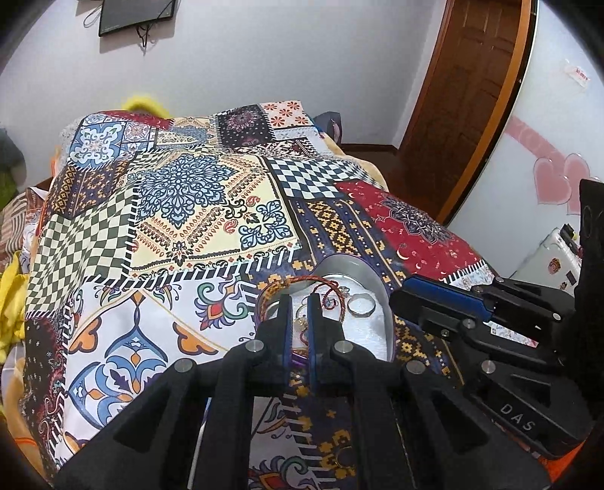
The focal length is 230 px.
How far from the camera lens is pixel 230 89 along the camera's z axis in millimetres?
1061

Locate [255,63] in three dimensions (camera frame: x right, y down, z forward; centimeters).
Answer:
(-26.7, -101.1, 99.3)

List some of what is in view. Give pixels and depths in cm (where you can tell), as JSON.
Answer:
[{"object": "bedspread", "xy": [181, 210], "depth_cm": 21.9}, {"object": "heart-shaped metal tin", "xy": [372, 277], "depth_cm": 17.7}, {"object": "silver ring", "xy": [362, 304]}, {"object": "wooden door", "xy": [464, 105], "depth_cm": 118.6}, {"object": "red-and-gold braided bracelet", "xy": [298, 281]}]

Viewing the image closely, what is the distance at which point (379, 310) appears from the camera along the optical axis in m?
0.161

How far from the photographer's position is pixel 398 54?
1.237 meters

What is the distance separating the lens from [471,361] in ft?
0.215

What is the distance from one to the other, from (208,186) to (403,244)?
0.753 ft

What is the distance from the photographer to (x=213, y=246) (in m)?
0.209

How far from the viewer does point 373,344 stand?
0.140 meters

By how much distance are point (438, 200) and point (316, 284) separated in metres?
1.866

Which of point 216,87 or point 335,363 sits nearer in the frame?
point 335,363

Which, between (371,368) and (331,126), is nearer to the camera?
(371,368)

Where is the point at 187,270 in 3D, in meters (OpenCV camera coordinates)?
(-0.102, 0.025, 0.186)

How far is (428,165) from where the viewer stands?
168.3 centimetres

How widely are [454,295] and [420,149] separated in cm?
205.1

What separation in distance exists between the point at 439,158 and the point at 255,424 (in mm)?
2006

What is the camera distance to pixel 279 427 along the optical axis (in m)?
0.115

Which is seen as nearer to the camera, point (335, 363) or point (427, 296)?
point (335, 363)
